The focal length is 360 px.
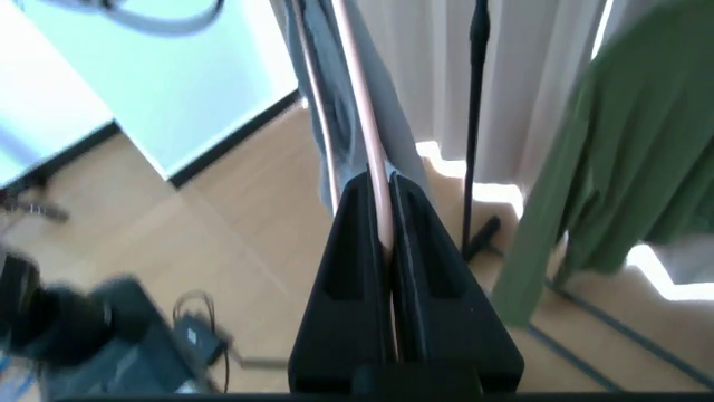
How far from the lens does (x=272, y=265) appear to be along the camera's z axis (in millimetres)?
1379

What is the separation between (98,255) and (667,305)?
2078mm

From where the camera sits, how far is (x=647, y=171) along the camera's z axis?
541 mm

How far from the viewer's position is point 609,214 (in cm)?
61.9

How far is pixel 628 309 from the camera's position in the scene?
93.7cm

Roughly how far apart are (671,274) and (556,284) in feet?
0.901

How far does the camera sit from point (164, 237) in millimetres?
1596

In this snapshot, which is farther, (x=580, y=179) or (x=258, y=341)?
(x=258, y=341)

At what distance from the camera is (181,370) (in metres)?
0.404

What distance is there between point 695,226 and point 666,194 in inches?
4.47

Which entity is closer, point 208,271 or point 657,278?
point 657,278

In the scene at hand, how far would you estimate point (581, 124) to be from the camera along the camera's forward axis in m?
0.492

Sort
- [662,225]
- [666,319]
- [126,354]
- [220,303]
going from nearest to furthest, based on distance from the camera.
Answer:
[126,354]
[662,225]
[666,319]
[220,303]

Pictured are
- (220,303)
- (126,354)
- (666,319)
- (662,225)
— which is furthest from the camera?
(220,303)

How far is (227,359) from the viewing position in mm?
1194

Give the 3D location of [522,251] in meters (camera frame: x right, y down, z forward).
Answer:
(0.359, 0.114, 0.757)

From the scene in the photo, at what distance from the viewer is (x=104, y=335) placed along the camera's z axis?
0.426 metres

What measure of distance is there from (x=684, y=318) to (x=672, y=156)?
664mm

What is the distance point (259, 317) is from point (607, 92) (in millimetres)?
1175

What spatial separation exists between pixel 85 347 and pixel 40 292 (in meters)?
0.080

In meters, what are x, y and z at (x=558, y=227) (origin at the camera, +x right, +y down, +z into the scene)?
(0.381, 0.055, 0.663)

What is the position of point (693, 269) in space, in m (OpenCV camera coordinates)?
(0.871, 0.185, 0.912)

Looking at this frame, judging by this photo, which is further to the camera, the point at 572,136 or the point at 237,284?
the point at 237,284
